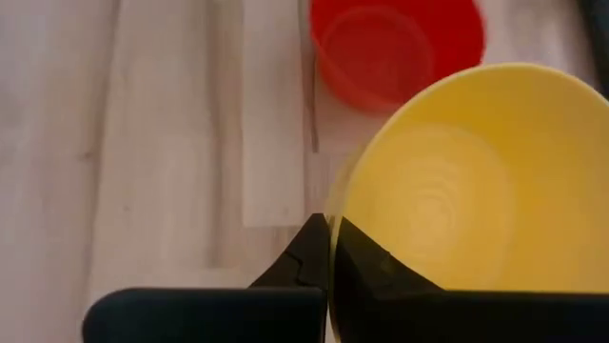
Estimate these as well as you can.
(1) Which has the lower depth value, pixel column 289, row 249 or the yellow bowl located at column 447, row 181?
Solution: Pixel column 289, row 249.
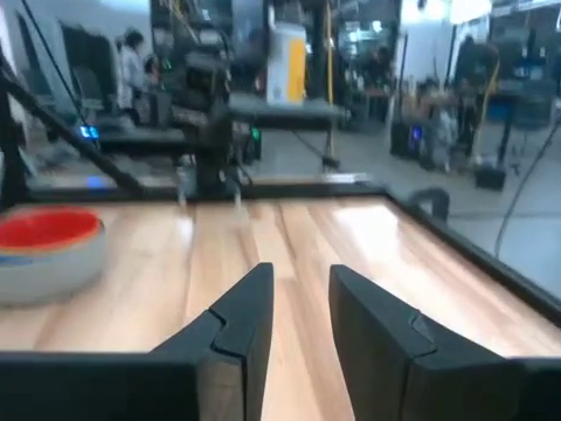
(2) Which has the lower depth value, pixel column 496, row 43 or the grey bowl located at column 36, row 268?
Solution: The grey bowl located at column 36, row 268.
